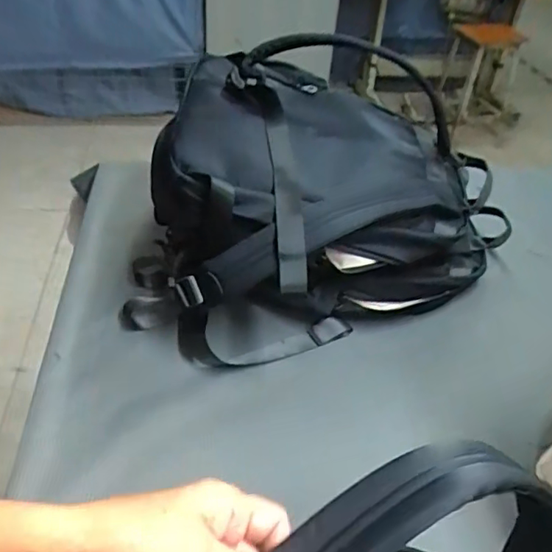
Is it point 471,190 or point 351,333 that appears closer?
point 351,333

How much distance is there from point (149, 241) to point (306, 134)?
232mm

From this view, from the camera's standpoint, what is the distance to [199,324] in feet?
2.025

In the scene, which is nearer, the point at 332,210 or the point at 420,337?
the point at 332,210

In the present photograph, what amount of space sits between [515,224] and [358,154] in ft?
1.108

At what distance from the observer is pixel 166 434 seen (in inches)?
20.64

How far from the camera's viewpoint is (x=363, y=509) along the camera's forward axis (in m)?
0.275

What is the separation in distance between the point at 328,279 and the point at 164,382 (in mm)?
211

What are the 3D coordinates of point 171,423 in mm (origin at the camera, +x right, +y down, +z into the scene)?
(-101, 142, 528)

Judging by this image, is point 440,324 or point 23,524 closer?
point 23,524

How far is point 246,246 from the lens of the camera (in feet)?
1.781

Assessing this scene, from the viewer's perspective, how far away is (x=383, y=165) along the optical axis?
2.073 ft

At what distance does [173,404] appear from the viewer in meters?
0.538

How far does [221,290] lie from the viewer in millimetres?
553

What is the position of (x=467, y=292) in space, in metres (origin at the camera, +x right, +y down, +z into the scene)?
(0.242, 0.021, 0.691)

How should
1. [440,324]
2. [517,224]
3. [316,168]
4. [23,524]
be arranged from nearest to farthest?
[23,524] → [316,168] → [440,324] → [517,224]

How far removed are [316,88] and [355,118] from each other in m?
0.111

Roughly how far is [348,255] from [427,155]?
0.217 metres

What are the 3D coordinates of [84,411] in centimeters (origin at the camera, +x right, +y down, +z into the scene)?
(-18.5, 13.1, 52.8)

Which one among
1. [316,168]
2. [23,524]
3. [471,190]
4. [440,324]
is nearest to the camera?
[23,524]

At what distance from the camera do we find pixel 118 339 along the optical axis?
1.996ft

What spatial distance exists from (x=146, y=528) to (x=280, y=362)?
1.134 feet

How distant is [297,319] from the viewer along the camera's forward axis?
624mm
